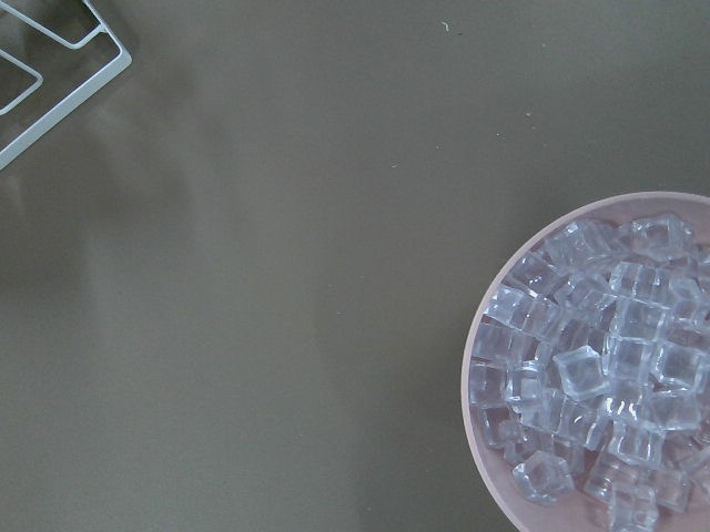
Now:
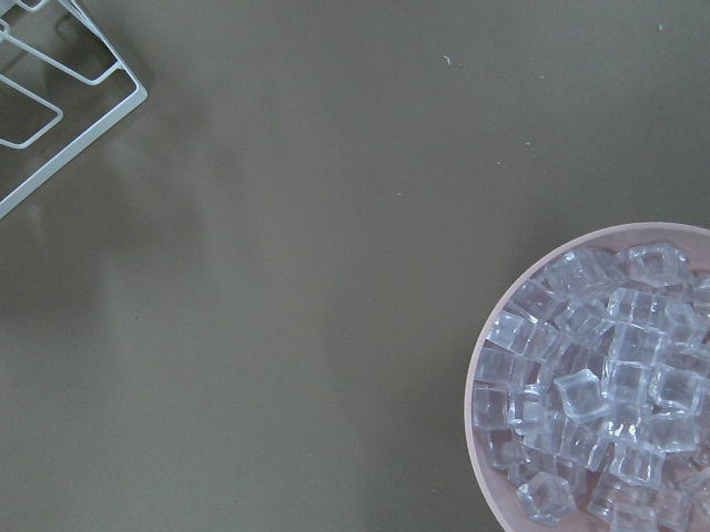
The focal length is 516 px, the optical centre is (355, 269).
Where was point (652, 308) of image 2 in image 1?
[656, 282]
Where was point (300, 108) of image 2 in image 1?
[291, 75]
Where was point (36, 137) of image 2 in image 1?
[15, 103]
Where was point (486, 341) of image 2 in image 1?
[484, 316]
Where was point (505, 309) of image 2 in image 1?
[504, 283]
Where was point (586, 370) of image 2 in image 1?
[586, 347]
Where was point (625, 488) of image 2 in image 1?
[623, 467]
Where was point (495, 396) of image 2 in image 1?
[492, 373]
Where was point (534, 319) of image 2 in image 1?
[533, 293]
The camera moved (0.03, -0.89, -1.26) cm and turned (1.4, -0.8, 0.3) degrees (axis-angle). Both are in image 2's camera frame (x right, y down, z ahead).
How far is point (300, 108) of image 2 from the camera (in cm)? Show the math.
In image 1: (291, 75)
Lens distortion: small
With the camera's turn undone = (291, 75) rotated by (-1.4, 0.8, -0.3) degrees = (298, 90)
Shift in y = 90 − 108 = -18 px
Pixels from centre = 90 − 269 = -179 px
Depth = (focal length × move down − pixels from centre × move ahead) ÷ shift = (516 × (-0.89) − (-179) × (-1.26)) ÷ (-18) = (-459.24 − 225.54) ÷ (-18) = -684.78 ÷ (-18) = 38.0 cm
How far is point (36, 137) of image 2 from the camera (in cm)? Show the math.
In image 1: (15, 103)
Lens distortion: small
With the camera's turn undone = (15, 103) rotated by (-1.4, 0.8, -0.3) degrees = (27, 120)
Shift in y = 120 − 137 = -17 px
Pixels from centre = 120 − 269 = -149 px
Depth = (focal length × move down − pixels from centre × move ahead) ÷ shift = (516 × (-0.89) − (-149) × (-1.26)) ÷ (-17) = (-459.24 − 187.74) ÷ (-17) = -646.98 ÷ (-17) = 38.1 cm
